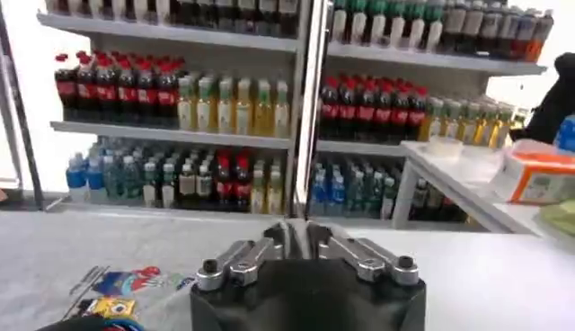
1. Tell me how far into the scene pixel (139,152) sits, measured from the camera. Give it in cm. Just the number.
124.0
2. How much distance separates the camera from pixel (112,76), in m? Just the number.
1.070
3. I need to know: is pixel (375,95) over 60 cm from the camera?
Yes
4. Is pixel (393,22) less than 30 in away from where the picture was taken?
No
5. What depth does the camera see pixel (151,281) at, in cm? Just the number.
31.3
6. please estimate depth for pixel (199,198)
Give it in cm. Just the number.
122.5
